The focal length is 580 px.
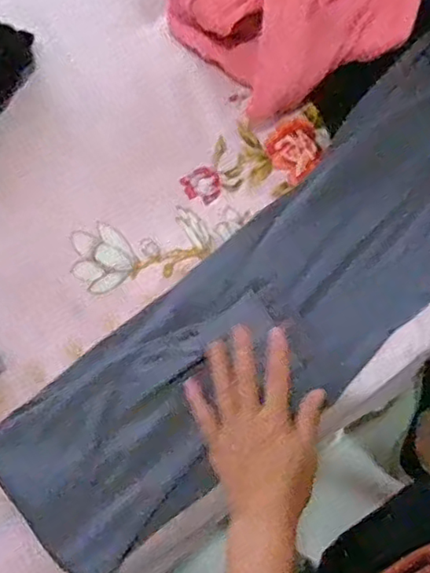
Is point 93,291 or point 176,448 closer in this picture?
point 176,448

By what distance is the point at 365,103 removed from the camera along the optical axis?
0.638m

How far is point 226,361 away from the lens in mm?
547

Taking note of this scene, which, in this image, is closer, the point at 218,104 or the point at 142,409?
the point at 142,409

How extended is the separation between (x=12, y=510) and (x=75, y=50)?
1.687ft

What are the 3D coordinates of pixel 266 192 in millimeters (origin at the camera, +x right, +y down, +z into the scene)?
(58, -99, 640)

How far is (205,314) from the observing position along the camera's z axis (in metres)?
0.596

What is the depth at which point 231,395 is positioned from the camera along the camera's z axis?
53.2cm

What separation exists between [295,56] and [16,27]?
34.1cm

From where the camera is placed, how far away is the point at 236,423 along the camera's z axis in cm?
51.9

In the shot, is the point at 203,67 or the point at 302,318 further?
the point at 203,67

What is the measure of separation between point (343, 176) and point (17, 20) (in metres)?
0.436

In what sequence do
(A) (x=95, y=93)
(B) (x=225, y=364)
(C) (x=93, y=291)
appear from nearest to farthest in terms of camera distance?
1. (B) (x=225, y=364)
2. (C) (x=93, y=291)
3. (A) (x=95, y=93)

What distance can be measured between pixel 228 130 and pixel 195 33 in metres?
0.112

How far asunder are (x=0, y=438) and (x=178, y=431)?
0.588 feet

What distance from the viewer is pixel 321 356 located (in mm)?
581

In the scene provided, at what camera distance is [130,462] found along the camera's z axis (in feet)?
1.859

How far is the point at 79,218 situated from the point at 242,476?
335mm

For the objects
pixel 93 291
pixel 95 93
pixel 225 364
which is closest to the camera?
pixel 225 364

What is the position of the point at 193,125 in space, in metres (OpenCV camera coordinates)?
(-0.022, -0.176, 0.668)

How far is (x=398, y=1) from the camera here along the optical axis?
0.624 m

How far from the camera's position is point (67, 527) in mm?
552

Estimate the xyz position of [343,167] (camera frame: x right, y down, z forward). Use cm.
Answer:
(14.0, -12.6, 63.5)
